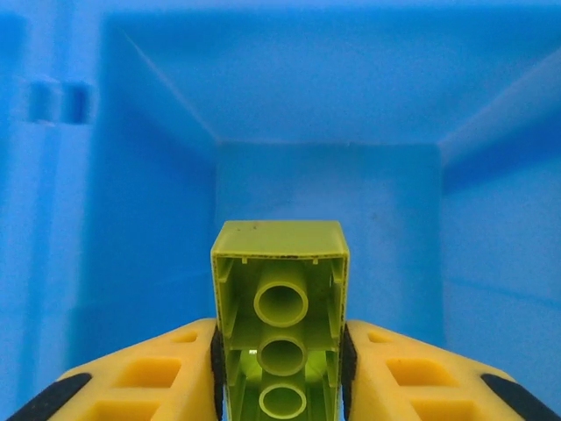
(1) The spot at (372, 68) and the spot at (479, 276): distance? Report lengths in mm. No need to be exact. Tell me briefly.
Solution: Roughly 97mm in a straight line.
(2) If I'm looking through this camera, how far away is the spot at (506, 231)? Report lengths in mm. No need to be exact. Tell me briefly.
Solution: Close to 126mm.
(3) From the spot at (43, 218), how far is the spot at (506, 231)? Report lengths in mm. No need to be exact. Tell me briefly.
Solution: Close to 148mm.
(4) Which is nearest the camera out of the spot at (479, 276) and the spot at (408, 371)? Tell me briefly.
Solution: I'd say the spot at (408, 371).
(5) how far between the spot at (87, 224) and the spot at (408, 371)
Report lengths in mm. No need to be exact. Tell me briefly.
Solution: It's about 84mm.
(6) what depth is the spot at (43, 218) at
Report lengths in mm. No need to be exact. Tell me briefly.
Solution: I'd say 85mm.
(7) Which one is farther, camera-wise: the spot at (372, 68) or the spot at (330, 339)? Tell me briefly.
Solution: The spot at (372, 68) lies farther out.
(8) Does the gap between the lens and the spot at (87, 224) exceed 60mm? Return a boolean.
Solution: true
